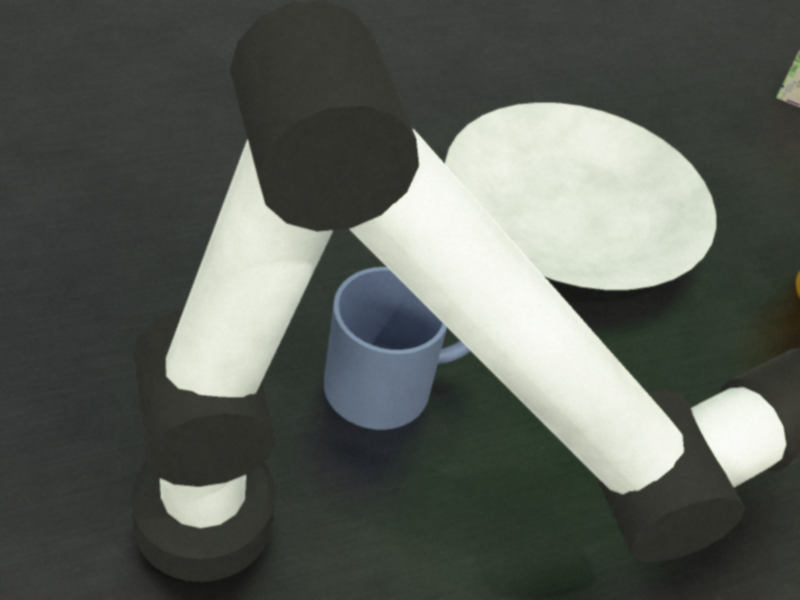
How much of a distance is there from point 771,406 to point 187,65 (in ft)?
1.939

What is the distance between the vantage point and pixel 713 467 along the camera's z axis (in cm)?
52.0

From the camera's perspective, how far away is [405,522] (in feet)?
2.070

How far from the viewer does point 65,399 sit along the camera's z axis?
2.159 feet

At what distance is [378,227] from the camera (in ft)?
1.355

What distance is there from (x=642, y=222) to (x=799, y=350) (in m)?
0.270

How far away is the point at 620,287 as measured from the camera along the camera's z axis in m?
0.760

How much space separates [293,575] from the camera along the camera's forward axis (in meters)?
0.598

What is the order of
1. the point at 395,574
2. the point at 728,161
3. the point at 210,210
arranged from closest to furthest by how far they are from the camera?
1. the point at 395,574
2. the point at 210,210
3. the point at 728,161

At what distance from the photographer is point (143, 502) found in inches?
22.72

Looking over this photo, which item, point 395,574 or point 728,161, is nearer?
point 395,574

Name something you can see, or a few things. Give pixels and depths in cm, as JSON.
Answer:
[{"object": "plate", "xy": [586, 194], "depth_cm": 85.9}]

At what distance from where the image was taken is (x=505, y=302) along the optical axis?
0.442m

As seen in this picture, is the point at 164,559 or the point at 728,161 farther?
the point at 728,161

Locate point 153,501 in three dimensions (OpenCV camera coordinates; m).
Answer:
(-0.139, 0.114, 0.578)

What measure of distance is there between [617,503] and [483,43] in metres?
0.590

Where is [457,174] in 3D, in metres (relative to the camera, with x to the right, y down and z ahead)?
(0.046, -0.101, 0.829)

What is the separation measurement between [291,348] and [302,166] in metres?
0.345
